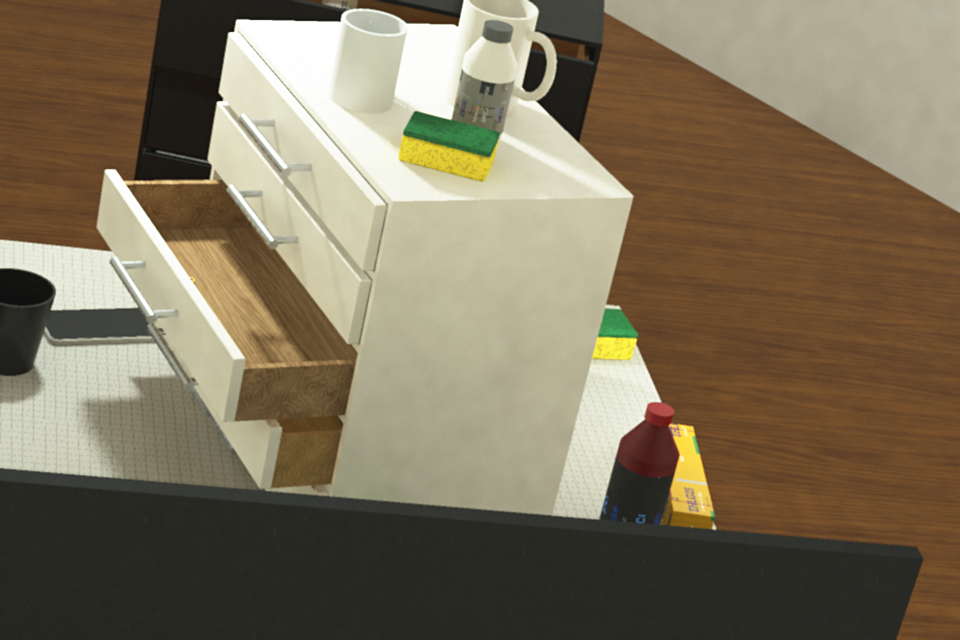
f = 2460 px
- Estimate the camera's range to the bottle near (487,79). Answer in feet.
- 8.1 ft
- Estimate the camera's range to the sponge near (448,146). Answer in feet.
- 7.9 ft
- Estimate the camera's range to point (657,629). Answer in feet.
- 7.3 ft
